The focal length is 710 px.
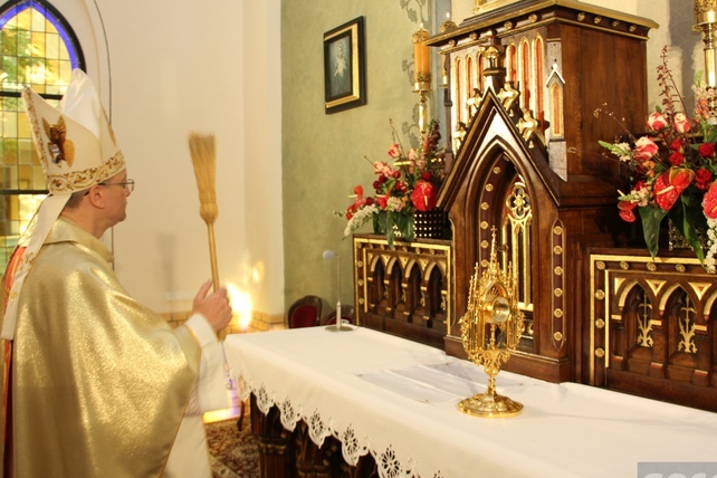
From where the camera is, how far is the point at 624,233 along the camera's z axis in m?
2.75

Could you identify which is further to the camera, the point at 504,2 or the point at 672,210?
the point at 504,2

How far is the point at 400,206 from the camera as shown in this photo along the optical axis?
3.62 metres

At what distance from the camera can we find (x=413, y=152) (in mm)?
3712

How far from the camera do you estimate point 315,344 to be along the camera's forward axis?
3.53 metres

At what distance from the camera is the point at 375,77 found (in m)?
5.25

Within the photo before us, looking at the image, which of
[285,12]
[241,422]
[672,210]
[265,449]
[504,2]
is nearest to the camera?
[672,210]

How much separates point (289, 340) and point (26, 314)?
1.56 metres

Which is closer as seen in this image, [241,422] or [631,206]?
[631,206]

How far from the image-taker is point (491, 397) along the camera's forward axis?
2.24m

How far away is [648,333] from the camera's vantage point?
2391mm

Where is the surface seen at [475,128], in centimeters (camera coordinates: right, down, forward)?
(48, -46, 293)

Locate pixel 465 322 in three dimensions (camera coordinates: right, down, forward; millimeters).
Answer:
(364, 284, 2414)

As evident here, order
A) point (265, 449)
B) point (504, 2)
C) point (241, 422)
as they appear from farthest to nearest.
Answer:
point (241, 422) > point (265, 449) > point (504, 2)

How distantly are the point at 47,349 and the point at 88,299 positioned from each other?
0.21 m

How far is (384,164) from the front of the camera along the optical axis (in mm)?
3855

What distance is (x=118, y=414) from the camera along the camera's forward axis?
2287 millimetres

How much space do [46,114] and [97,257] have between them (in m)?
0.52

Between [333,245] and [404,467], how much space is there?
373 cm

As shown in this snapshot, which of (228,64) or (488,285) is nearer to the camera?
(488,285)

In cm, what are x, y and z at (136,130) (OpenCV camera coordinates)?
(-209, -103, 671)

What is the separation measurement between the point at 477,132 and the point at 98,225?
1.52 metres

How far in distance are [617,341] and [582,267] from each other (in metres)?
0.29
